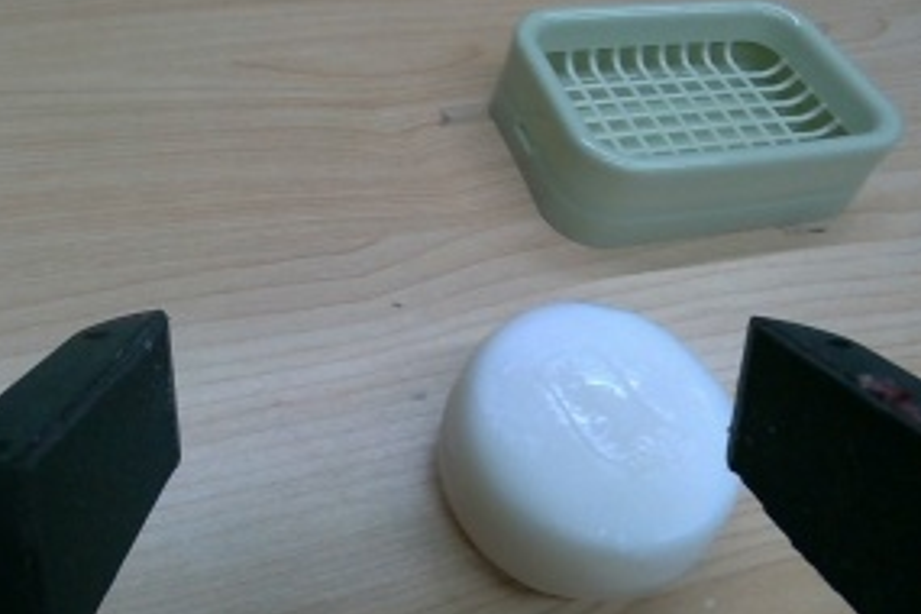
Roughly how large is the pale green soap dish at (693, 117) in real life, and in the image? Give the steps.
True size ≈ 13.1 cm
Edge pixels: (501, 137), (880, 94)
Size in pixels = √((880 − 501)² + (137 − 94)²) = 381 px
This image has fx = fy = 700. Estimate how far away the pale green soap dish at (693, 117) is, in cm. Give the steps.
Depth = focal length × true size / size in pixels = 700 × 13.1 / 381 = 24.1 cm
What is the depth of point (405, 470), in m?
0.179
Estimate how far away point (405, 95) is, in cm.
26.5
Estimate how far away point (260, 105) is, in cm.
25.3
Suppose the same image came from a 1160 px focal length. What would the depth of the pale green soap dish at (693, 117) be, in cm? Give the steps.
Depth = focal length × true size / size in pixels = 1160 × 13.1 / 381 = 39.9 cm
